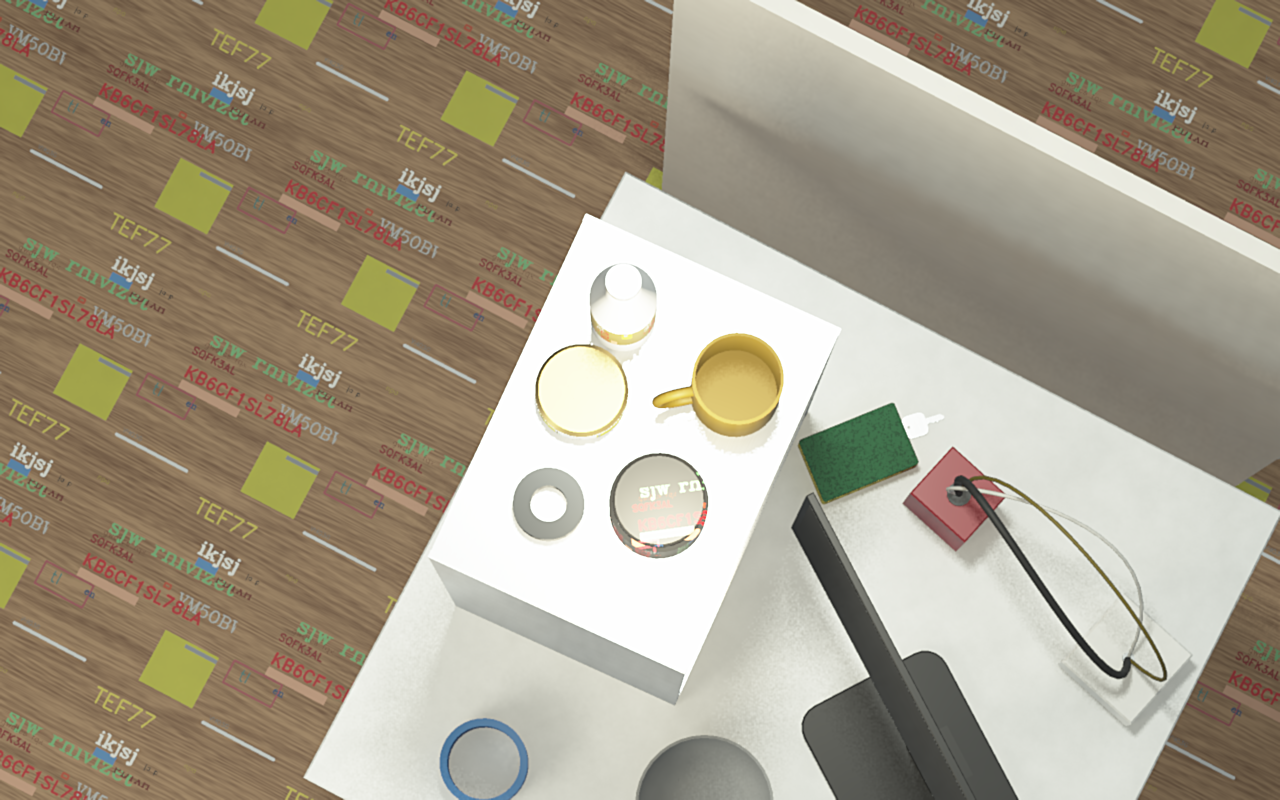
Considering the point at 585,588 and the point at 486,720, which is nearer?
the point at 585,588

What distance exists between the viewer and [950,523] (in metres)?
4.298

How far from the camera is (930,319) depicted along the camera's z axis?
515.7cm

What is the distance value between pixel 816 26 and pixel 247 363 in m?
1.508

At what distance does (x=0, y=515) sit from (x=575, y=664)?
1.134 metres

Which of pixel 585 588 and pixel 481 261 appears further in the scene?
pixel 481 261

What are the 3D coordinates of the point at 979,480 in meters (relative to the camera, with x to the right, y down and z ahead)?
(0.350, 0.083, 4.303)

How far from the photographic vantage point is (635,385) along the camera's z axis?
377.6 cm

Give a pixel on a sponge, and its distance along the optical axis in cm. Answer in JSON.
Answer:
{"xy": [858, 453], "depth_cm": 438.7}

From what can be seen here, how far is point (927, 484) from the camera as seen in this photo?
4.303 meters

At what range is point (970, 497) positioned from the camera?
4296mm

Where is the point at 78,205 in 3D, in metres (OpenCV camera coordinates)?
(-0.713, -0.247, 5.296)

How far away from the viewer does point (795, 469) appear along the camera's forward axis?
4.423 metres

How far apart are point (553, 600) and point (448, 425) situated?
5.015 ft

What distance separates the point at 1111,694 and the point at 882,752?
24.7 centimetres

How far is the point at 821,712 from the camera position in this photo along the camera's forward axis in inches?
172.55

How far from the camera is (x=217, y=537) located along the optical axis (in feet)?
17.216

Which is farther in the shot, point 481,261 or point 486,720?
point 481,261
